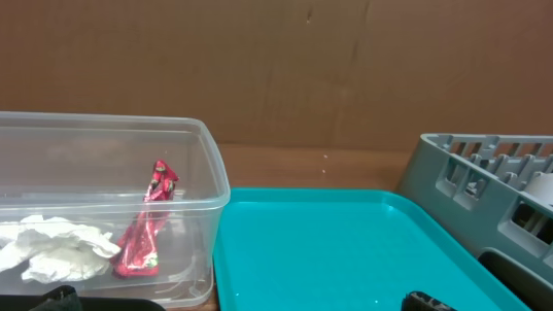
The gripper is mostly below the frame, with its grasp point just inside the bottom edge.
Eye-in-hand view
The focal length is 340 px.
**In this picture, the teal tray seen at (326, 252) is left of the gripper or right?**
right

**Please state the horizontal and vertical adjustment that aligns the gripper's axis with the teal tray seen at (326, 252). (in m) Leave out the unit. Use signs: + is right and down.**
(0.097, 0.165)

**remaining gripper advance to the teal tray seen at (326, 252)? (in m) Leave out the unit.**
0.240

